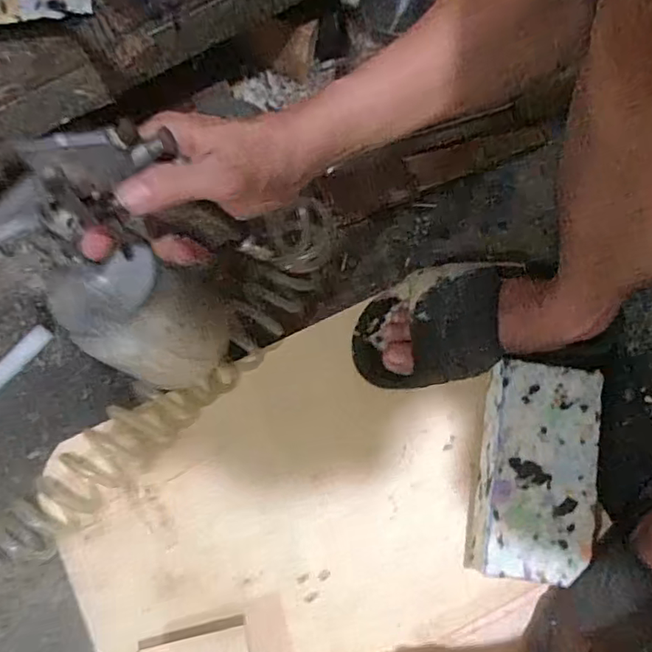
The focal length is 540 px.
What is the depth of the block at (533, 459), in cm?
49.3
